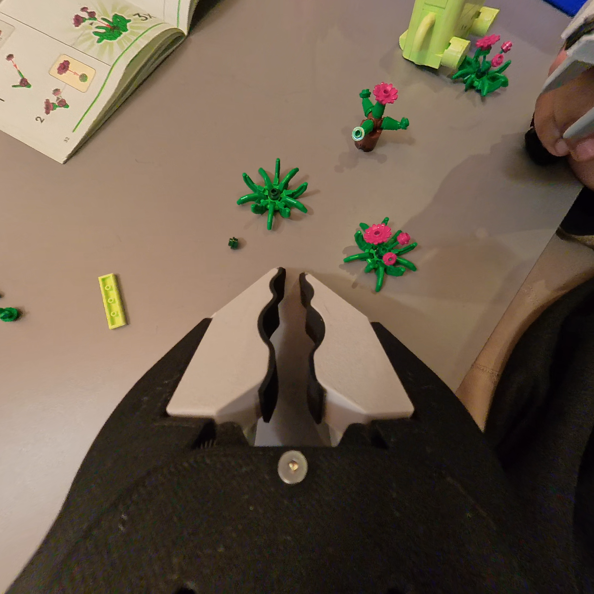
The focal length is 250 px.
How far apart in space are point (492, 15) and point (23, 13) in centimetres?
34.0

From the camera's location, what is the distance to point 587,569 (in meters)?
0.11

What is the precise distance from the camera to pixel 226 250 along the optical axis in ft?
0.51

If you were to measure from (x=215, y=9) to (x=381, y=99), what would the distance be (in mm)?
174

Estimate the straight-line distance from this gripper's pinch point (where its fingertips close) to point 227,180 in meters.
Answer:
0.08

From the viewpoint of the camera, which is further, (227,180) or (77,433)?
(227,180)

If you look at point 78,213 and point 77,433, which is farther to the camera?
point 78,213

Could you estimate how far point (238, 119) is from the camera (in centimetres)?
18.0

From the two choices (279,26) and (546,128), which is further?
(279,26)

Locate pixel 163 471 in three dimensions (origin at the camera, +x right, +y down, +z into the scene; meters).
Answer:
(-0.027, 0.035, 0.049)

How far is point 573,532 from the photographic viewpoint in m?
0.11

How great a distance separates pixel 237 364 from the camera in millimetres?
77

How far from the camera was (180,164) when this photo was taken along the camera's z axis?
16.7 cm

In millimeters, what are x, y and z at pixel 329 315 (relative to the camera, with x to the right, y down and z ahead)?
(13, 7, 98)

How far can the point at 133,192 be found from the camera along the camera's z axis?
0.523 ft

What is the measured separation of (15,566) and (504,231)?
0.33 m

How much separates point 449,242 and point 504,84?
0.489 feet

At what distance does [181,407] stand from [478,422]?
0.616ft

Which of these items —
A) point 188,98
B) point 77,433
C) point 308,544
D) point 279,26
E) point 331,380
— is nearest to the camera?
point 308,544

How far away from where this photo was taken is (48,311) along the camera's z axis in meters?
0.14

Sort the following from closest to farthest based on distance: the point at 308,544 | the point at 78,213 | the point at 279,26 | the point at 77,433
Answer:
the point at 308,544, the point at 77,433, the point at 78,213, the point at 279,26

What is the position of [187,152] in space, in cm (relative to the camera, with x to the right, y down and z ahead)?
(-7.4, -9.9, 17.0)

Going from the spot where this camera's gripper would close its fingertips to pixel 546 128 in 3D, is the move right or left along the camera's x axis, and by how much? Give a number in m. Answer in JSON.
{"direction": "right", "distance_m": 0.163}

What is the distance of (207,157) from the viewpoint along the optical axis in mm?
170

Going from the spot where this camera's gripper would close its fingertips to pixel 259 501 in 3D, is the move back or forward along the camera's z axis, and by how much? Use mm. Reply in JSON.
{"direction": "back", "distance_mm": 107}

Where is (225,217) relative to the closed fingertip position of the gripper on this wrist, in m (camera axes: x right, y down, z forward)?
(-0.046, -0.037, 0.009)

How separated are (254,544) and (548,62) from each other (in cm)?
38.2
